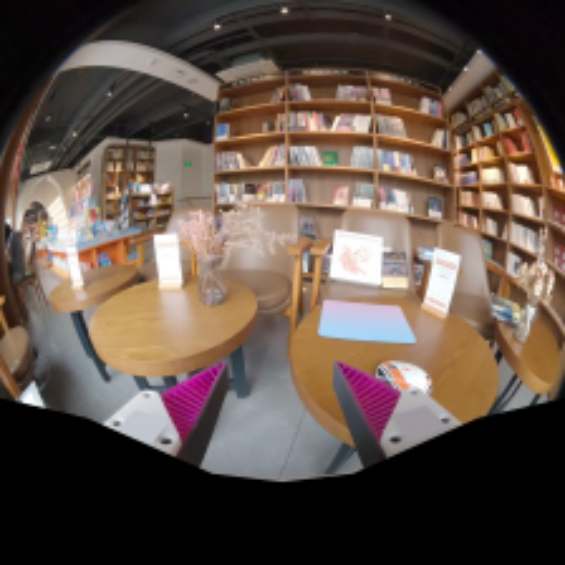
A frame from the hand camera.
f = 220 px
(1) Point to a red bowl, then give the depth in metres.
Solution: Red bowl not found.
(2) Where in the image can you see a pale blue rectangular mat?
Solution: (x=366, y=321)
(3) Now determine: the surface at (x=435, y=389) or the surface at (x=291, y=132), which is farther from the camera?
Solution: surface at (x=291, y=132)
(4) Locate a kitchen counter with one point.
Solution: No kitchen counter in this image.
